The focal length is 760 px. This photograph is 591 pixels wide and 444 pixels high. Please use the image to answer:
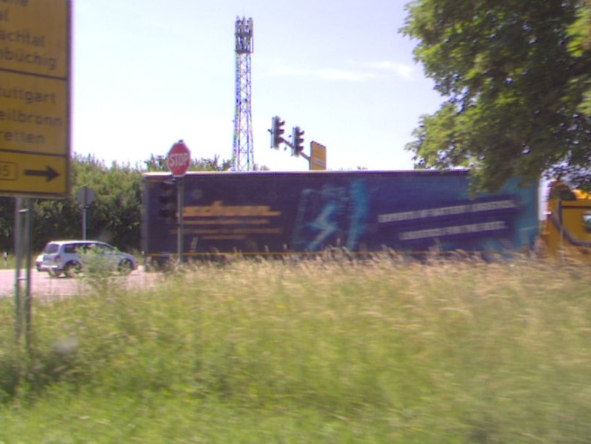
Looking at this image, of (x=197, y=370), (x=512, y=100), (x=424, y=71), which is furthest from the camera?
(x=424, y=71)

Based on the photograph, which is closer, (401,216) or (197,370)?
(197,370)

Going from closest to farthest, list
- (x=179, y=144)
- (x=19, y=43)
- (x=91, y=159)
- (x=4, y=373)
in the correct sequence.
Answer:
(x=4, y=373) → (x=19, y=43) → (x=179, y=144) → (x=91, y=159)

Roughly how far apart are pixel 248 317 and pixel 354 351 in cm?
155

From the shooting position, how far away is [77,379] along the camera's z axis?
807cm

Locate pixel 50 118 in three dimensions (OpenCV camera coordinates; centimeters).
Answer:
(-292, -121, 1019)

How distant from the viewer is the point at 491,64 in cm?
1175

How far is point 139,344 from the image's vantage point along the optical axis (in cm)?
834

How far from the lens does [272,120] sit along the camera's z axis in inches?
1301

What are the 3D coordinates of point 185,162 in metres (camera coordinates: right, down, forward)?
(-2.85, -1.53, 21.60)

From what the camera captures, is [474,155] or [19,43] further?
[474,155]

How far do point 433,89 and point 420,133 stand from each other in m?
1.14

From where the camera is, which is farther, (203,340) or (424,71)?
(424,71)

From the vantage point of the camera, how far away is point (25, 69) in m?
10.1

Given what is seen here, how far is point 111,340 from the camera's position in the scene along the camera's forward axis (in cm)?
842

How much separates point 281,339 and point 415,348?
1.23m

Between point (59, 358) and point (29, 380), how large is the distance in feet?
1.86

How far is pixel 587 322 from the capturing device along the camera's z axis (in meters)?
6.83

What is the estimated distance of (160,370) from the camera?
318 inches

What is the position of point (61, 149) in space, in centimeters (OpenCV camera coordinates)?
(-281, -86, 1028)

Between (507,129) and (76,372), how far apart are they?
8692mm

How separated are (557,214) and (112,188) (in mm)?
58901

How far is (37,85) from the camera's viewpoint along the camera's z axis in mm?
10147
